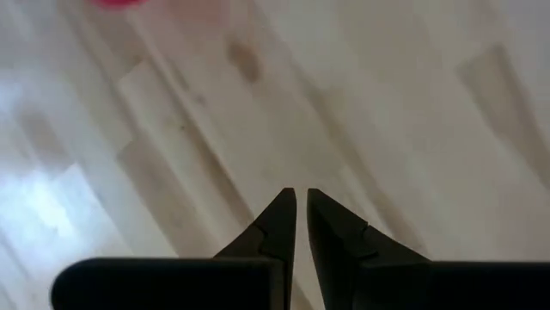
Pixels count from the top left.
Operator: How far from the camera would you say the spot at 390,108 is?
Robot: 203 mm
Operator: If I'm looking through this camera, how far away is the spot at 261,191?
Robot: 234 mm
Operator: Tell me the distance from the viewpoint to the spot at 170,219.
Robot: 257 mm
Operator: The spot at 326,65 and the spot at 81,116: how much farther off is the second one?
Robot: 55 mm
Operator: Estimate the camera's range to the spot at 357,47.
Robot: 202 mm
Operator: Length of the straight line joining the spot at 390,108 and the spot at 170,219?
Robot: 211 mm
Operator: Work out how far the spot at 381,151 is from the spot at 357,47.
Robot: 78 mm
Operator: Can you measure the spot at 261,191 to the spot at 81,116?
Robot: 190 mm
